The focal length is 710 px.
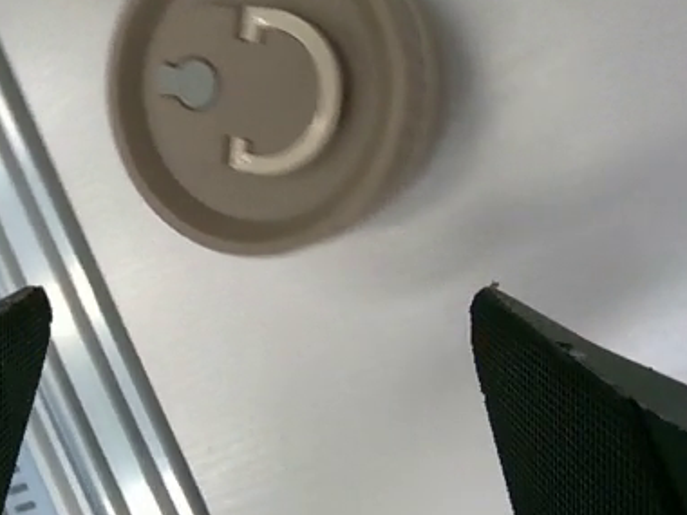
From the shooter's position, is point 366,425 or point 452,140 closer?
point 452,140

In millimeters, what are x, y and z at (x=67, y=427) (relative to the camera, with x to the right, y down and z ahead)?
(-149, 92, 377)

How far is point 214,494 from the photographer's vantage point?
351mm

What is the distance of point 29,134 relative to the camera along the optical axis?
351mm

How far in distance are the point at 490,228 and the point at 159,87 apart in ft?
0.438

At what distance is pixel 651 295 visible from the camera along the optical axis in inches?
10.22

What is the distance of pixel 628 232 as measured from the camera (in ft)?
0.845

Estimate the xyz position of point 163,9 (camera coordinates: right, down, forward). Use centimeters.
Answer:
(-6.4, -8.8, 24.2)

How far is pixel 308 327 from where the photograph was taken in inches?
12.30

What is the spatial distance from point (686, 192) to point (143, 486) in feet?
0.935

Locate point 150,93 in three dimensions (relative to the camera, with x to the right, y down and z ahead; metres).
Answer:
(-0.069, -0.059, 0.247)

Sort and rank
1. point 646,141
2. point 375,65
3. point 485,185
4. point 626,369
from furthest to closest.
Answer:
1. point 485,185
2. point 646,141
3. point 375,65
4. point 626,369

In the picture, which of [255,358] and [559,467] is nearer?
[559,467]

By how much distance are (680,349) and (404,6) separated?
15.2 cm

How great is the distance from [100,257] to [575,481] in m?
0.288

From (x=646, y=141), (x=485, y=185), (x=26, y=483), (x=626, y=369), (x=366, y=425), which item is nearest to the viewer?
(x=626, y=369)

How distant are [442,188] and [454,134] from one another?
0.021 meters

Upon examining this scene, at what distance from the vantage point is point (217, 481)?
0.348m

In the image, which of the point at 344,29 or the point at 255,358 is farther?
the point at 255,358

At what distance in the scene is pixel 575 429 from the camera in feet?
0.349

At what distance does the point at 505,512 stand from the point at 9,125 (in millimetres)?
298

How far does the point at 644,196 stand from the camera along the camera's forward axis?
253 mm

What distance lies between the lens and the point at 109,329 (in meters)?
0.354
